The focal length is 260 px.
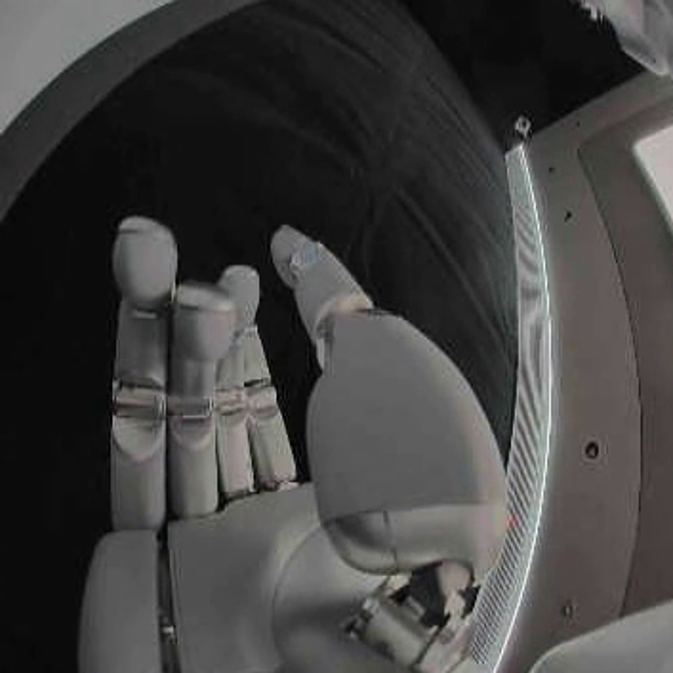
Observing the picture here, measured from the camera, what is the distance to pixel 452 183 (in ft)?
4.184

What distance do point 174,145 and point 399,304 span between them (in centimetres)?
79.9

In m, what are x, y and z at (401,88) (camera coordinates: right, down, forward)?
(0.384, -1.054, 1.135)

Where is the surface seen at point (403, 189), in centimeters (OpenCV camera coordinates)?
(28.6, -48.2, 99.7)

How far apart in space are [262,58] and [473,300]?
1267 mm

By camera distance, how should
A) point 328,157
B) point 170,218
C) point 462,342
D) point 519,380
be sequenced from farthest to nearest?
point 519,380 → point 462,342 → point 328,157 → point 170,218

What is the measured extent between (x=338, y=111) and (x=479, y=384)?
1.178 m

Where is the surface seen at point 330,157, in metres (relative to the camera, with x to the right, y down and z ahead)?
(-0.007, -0.482, 0.793)

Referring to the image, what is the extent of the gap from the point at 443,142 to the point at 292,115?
3.317 ft

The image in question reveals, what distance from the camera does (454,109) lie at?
1.515m

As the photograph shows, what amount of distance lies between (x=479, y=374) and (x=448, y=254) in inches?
19.75

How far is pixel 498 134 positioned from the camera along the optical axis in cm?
210.9

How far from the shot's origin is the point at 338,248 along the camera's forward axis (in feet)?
2.528

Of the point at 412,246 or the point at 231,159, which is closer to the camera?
the point at 231,159

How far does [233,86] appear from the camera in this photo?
0.607 metres

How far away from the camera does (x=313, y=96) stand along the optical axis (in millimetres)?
782

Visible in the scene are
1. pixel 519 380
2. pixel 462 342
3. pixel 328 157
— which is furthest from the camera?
pixel 519 380

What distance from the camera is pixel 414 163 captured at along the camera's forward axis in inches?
42.49

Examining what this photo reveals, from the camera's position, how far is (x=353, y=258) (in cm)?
80.1

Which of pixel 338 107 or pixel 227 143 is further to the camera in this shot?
pixel 338 107

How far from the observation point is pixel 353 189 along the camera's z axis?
2.742ft

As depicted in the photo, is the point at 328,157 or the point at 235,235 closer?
the point at 235,235

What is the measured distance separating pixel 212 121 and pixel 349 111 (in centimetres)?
55.4
